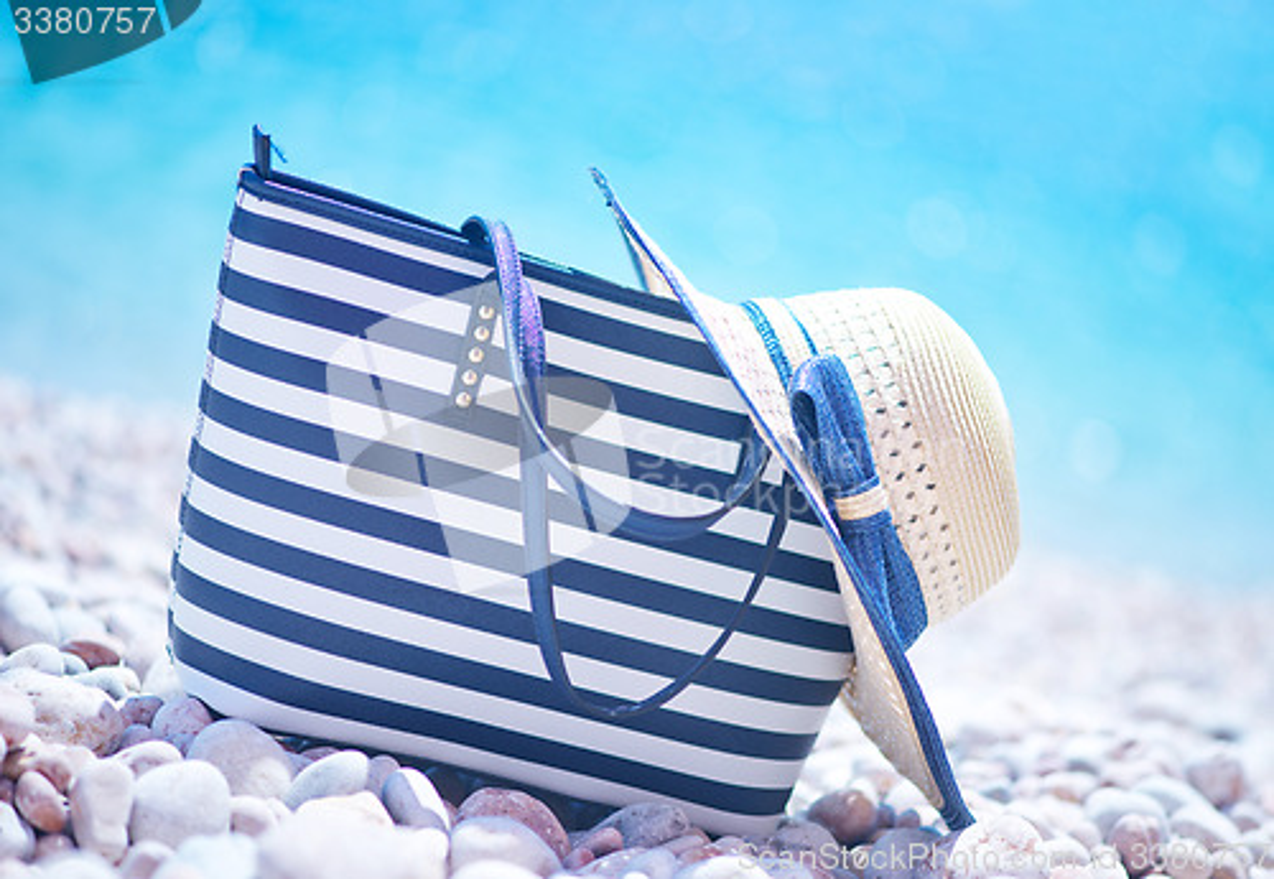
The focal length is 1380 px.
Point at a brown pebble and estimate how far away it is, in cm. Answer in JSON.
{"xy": [518, 811], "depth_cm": 73.4}
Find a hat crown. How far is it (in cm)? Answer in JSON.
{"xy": [928, 434], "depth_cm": 76.9}
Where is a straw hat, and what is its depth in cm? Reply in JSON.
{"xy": [890, 490], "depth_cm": 76.7}
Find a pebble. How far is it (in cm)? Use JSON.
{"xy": [500, 844], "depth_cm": 65.8}
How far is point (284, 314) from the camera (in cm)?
72.0
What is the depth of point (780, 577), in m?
0.776
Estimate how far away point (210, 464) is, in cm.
74.0
